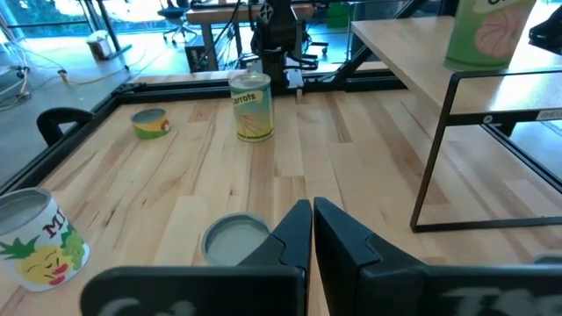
Question: The yellow-green can seen at x=250, y=84: how long?
Answer: 4.5 in.

Question: The yellow-green can seen at x=250, y=84 or the pineapple can seen at x=44, y=247, farther from camera?
Answer: The yellow-green can.

Question: For a 1 in opening, is the yellow-green can seen at x=250, y=84 narrow enough? (yes/no)
Answer: No.

